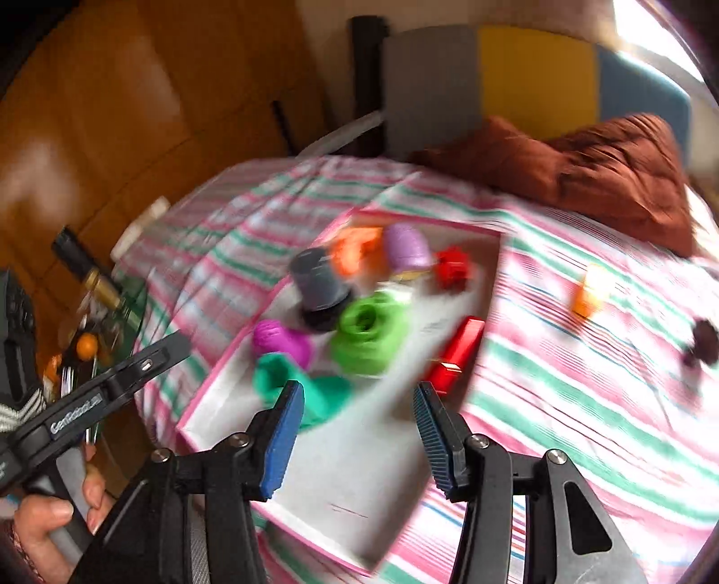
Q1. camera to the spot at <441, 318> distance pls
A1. 22.4 cm

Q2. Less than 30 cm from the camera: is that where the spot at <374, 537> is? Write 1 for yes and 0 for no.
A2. 1

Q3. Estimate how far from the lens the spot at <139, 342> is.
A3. 30.6 cm

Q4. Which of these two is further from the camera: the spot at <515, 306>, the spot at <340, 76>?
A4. the spot at <340, 76>

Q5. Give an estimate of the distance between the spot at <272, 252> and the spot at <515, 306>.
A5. 29.8 cm

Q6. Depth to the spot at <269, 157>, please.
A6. 105.2 cm

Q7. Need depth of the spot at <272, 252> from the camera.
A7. 35.2 cm

